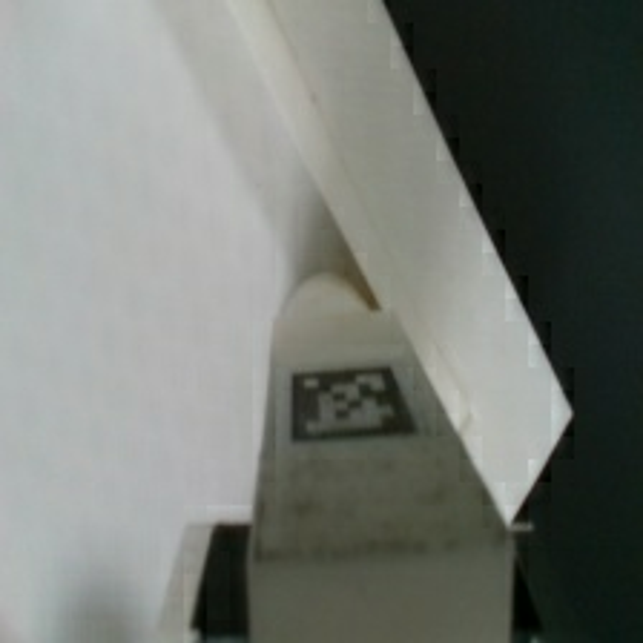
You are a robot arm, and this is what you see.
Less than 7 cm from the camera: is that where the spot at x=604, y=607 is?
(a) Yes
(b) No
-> b
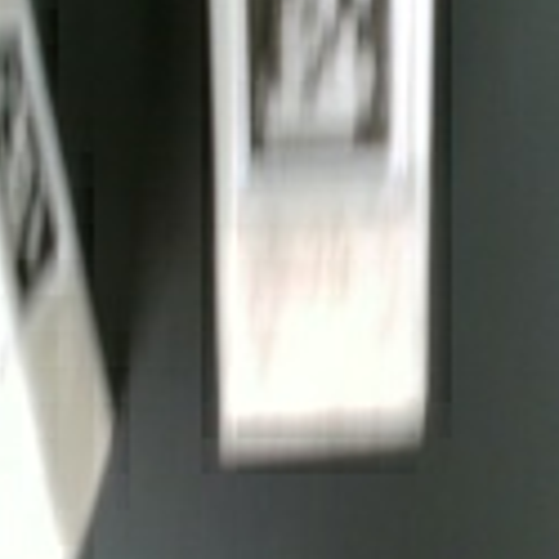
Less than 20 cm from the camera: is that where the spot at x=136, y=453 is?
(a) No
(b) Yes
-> b
